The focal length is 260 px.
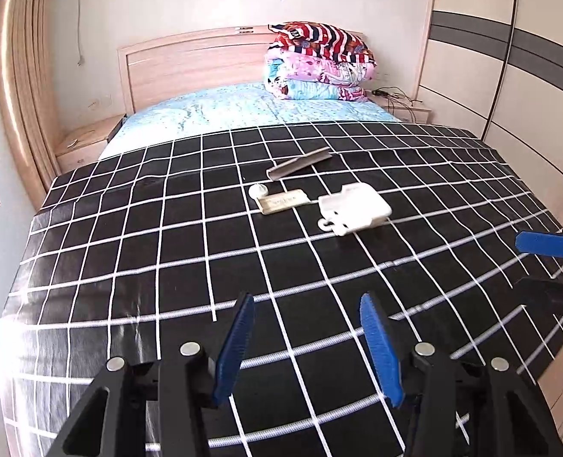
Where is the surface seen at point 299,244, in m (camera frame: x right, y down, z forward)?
(0.017, 0.015, 0.244)

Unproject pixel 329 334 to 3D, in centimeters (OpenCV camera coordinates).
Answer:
(3.4, 7.8, 17.9)

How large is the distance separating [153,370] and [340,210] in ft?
0.775

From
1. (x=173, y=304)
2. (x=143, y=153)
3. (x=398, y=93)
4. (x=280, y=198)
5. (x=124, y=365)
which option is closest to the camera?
(x=124, y=365)

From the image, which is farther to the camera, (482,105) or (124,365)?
(482,105)

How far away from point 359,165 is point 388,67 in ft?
6.852

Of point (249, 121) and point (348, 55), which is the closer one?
point (249, 121)

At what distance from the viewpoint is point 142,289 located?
0.204 meters

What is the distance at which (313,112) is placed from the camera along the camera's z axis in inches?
50.00

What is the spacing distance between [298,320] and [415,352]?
12.7 centimetres

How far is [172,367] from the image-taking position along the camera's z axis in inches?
2.59

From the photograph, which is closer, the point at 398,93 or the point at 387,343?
the point at 387,343

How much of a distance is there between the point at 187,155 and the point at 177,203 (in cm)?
11.3

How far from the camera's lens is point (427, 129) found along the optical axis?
47.1 cm

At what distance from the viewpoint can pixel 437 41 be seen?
4.995 feet

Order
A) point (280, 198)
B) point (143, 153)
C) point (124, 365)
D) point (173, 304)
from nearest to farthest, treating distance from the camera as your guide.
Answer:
point (124, 365), point (173, 304), point (280, 198), point (143, 153)

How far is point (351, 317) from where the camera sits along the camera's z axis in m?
0.189

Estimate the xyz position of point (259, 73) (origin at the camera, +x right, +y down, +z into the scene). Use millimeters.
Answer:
(-187, -1126, 1676)

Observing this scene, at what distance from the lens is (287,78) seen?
139.6cm

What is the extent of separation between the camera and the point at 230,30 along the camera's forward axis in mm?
1385

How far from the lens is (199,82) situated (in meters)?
1.599

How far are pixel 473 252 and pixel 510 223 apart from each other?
0.119 m

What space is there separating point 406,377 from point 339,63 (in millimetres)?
1685
